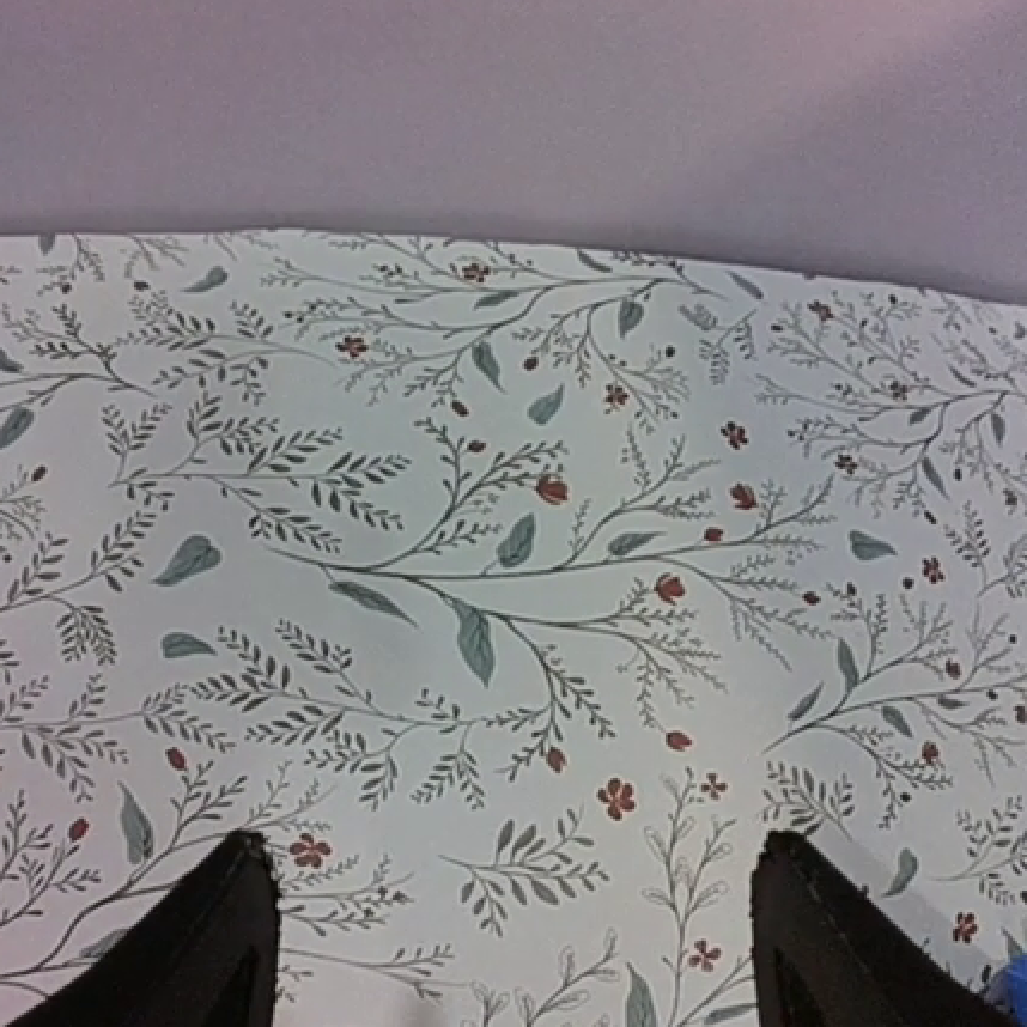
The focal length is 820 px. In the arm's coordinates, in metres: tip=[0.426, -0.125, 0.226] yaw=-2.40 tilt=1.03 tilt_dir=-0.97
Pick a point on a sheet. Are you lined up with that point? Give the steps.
Sheet: pixel (511, 578)
Spot straight below the gripper: (382, 916)
Error right in the picture ≈ 0.049 m
Error up in the picture ≈ 0.152 m
Picture right, in the arm's axes = (cos(yaw), sin(yaw)) = (cos(-2.40), sin(-2.40)) = (-0.737, -0.675)
Picture up, in the arm's axes = (-sin(yaw), cos(yaw)) = (0.675, -0.737)
Move = error right × picture right + error up × picture up = 0.049 × (-0.737, -0.675) + 0.152 × (0.675, -0.737) = (0.066, -0.145) m
Target = tip + move = (0.426, -0.125) + (0.066, -0.145) = (0.492, -0.270) m
Distance to move = √(0.066² + (-0.145)²) = 0.159 m
Lined up (within 0.02 m)? 0.159 ≥ 0.02, so no
